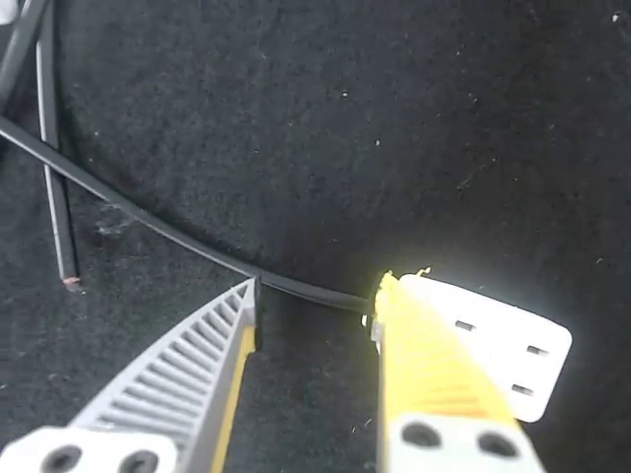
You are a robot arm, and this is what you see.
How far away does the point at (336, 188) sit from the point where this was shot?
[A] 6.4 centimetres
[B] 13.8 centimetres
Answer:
B
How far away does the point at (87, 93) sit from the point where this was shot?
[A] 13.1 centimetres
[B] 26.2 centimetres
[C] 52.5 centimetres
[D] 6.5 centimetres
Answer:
A
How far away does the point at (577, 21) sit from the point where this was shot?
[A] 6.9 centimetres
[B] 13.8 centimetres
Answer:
B
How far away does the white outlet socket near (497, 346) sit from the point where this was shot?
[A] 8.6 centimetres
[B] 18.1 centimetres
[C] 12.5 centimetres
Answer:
C
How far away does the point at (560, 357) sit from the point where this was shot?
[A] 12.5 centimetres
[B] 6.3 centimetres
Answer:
A
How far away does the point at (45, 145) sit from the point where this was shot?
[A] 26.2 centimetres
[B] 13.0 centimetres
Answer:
B
